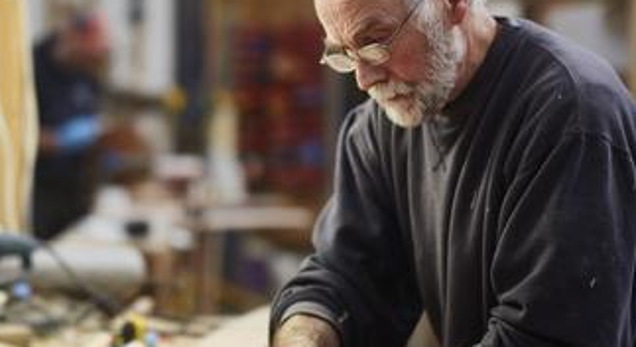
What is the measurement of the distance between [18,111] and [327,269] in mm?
1511

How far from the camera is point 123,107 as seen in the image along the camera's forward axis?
9.74 meters

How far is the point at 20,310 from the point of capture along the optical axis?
3294mm

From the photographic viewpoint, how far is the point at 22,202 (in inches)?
146

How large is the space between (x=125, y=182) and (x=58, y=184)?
1.48 metres

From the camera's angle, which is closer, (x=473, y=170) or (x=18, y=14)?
(x=473, y=170)

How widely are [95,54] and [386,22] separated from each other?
551 cm

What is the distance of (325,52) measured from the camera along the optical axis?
2332 mm

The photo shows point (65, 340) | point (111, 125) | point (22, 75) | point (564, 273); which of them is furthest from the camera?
point (111, 125)

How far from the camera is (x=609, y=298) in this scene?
1992 mm

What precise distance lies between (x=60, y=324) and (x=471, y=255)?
1.37 metres

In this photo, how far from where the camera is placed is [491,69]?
7.33ft

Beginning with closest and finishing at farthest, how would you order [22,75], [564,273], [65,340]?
[564,273] → [65,340] → [22,75]

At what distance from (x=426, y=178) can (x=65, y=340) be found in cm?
114

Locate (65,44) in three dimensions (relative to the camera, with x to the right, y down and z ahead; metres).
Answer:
(-1.53, -0.79, 7.54)

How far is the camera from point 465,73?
226 cm

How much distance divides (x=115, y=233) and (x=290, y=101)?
5.20 meters

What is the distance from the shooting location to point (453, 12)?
2.21m

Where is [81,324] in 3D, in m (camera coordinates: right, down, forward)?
(-0.62, 0.40, 3.28)

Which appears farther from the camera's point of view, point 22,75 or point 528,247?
point 22,75

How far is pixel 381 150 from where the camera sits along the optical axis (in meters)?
2.54

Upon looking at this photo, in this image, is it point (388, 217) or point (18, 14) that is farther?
point (18, 14)

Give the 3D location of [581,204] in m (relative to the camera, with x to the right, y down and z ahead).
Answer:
(0.41, 0.05, 2.01)
